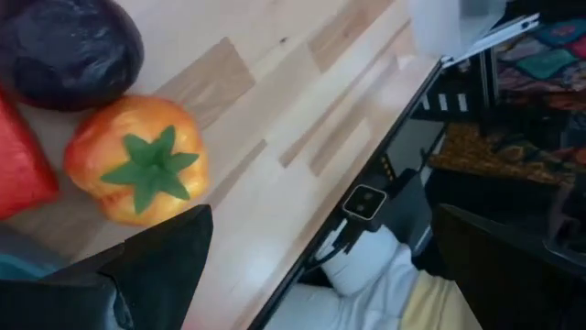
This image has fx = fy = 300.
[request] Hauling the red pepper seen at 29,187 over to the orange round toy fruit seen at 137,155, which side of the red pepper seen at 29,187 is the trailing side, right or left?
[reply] Left
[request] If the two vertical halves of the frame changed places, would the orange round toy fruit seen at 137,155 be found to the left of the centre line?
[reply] No
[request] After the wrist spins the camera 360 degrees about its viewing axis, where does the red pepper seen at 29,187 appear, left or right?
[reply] Left
